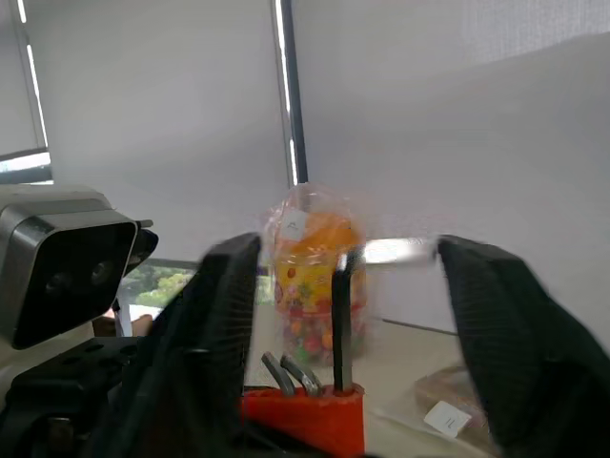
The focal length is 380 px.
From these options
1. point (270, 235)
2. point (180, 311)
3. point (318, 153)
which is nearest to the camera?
point (180, 311)

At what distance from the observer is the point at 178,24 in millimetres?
871

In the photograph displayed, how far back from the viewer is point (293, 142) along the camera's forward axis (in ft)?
2.645

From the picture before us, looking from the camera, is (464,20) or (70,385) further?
(464,20)

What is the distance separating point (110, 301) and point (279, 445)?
0.080 m

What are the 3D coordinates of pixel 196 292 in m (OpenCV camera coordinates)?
(-0.020, 0.012, 0.072)

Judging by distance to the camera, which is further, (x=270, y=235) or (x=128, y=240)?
(x=270, y=235)

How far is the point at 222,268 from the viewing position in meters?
0.077

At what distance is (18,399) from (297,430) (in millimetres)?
83

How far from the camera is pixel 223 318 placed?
7.0 cm

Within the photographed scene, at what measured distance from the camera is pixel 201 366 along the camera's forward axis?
6.3 centimetres

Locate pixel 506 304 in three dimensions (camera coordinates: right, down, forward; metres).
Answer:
(0.038, 0.014, 0.069)

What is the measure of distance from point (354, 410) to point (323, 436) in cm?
1.1

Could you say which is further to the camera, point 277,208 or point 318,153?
point 318,153

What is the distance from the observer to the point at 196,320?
66 millimetres

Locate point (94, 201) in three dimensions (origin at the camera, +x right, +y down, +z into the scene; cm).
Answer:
(-7.3, -1.0, 13.4)

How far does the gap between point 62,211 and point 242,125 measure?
76.9 centimetres

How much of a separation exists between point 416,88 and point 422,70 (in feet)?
0.096

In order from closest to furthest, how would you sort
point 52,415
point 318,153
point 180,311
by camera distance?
1. point 180,311
2. point 52,415
3. point 318,153

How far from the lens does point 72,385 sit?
113 millimetres

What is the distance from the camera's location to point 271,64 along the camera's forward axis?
2.632 feet

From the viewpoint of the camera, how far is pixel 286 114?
0.805m

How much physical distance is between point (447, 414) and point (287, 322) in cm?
23.4
